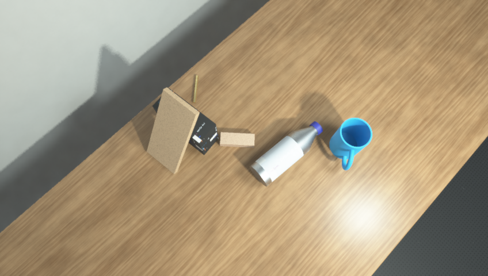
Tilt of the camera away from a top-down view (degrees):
17°
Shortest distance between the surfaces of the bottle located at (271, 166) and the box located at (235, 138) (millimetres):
32 millimetres
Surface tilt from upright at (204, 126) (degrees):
90°
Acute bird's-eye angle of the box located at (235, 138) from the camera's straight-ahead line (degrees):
88°
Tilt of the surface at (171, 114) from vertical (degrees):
33°
